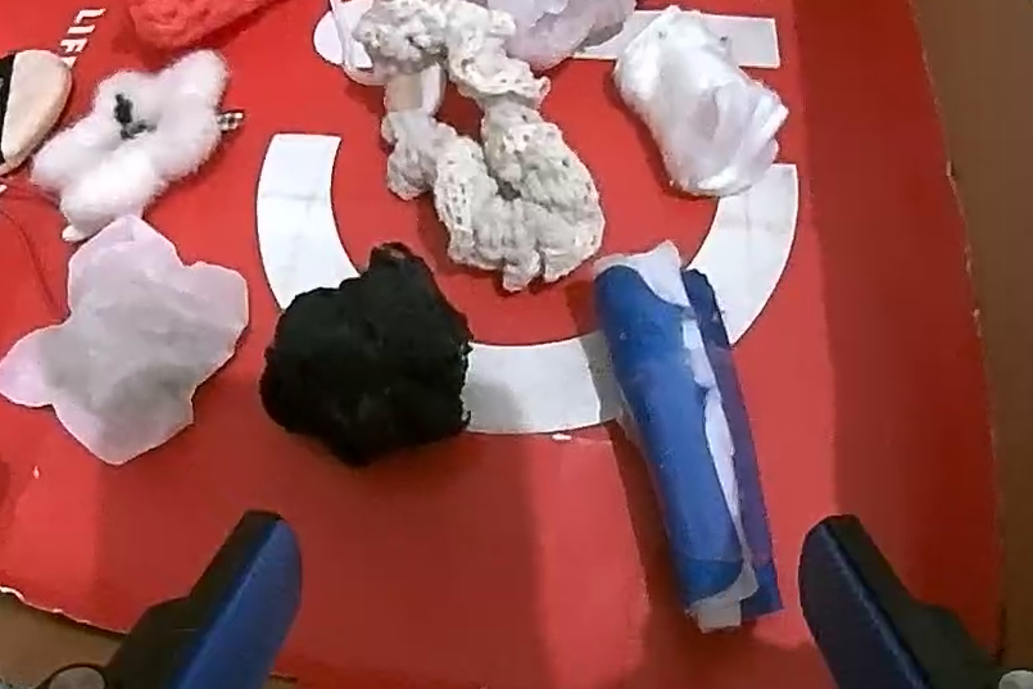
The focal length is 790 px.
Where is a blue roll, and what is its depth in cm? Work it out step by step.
Location: (662, 323)
Endpoints: (640, 450), (748, 422)
Size in pixels = √((748 − 640)² + (450 − 422)²) = 112 px
Physical size ≈ 2.2 cm
Depth = focal length × physical size ÷ size in pixels = 790 × 2.2 ÷ 112 = 15.5 cm
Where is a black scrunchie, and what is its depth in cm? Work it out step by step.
Location: (362, 375)
Endpoints: (319, 288), (414, 445)
Size in pixels = √((414 − 319)² + (445 − 288)²) = 184 px
Physical size ≈ 3.5 cm
Depth = focal length × physical size ÷ size in pixels = 790 × 3.5 ÷ 184 = 15.0 cm
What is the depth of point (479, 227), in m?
0.166
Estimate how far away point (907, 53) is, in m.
0.178
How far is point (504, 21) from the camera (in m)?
0.178
